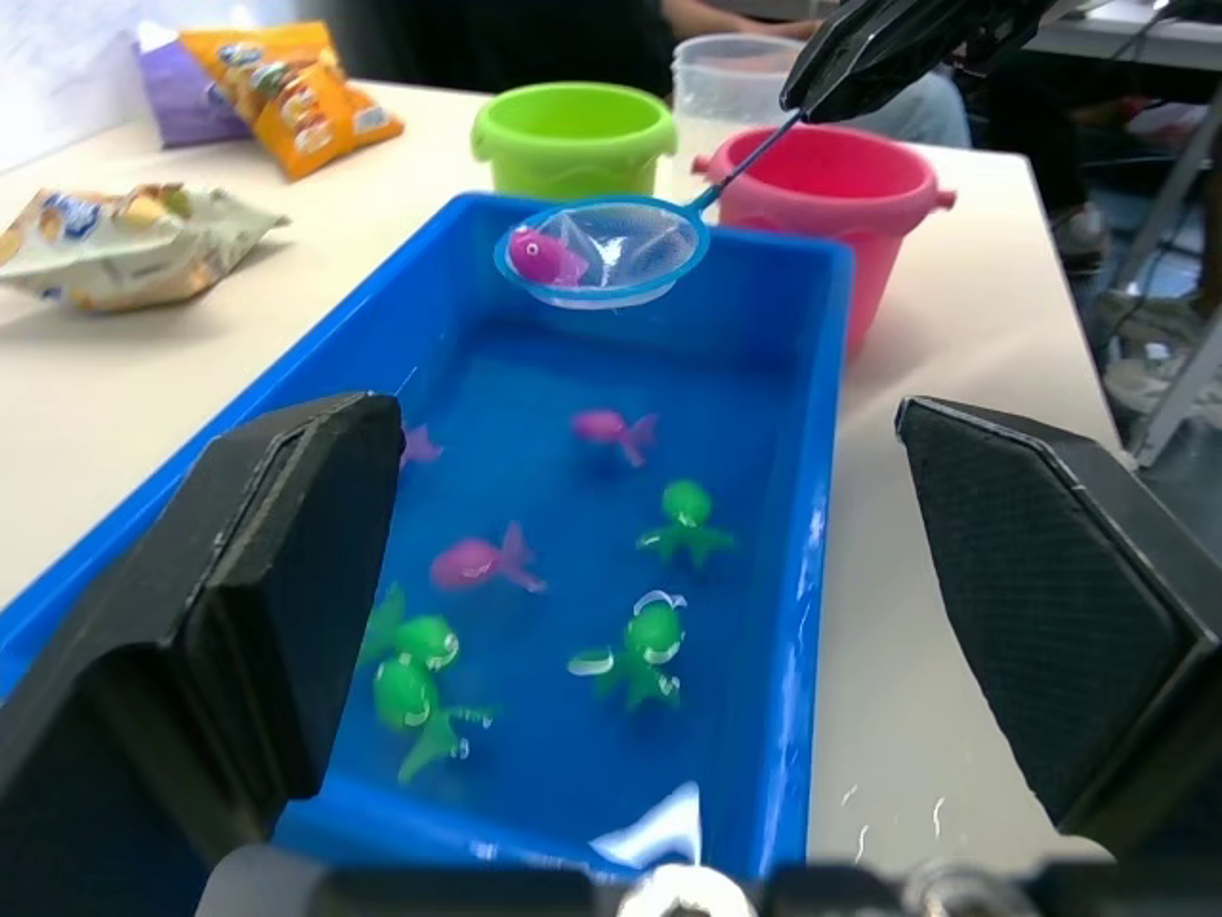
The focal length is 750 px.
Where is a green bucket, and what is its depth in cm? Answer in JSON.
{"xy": [562, 153], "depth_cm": 36.2}
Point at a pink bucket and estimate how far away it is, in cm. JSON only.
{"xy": [846, 186], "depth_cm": 37.3}
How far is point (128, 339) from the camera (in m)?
0.415
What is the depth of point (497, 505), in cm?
29.4
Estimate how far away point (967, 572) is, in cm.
8.3
